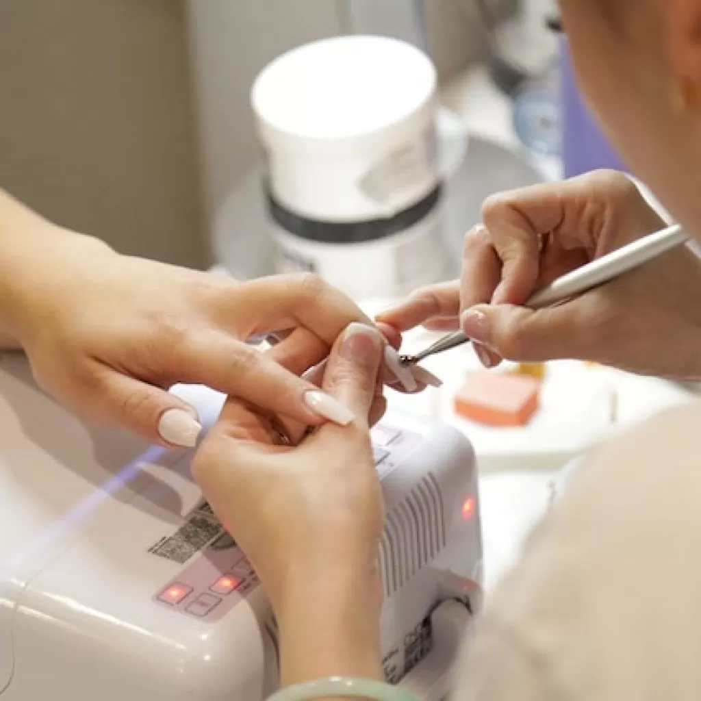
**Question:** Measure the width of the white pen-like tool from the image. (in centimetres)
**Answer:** 1 cm

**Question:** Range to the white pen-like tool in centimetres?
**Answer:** 77 cm

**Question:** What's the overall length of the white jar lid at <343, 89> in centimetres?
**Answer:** 10 cm

